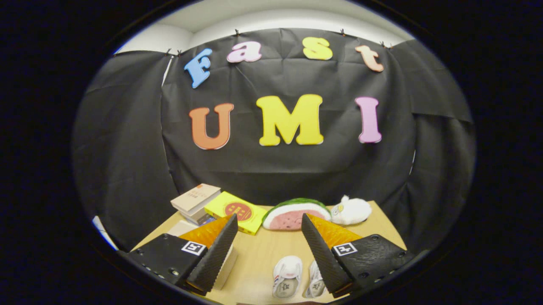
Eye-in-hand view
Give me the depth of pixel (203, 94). The z-distance from the camera to pixel (203, 94) is 75.8cm.
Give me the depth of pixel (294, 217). The z-distance from the camera to pixel (294, 217) is 48.8cm.
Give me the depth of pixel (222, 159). The z-distance from the camera to pixel (222, 159) is 81.1cm.
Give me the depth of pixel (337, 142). The z-distance from the camera to pixel (337, 142) is 70.3cm.
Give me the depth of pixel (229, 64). The z-distance from the camera to pixel (229, 64) is 68.2cm.
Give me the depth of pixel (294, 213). The z-distance from the camera to pixel (294, 213) is 49.5cm.
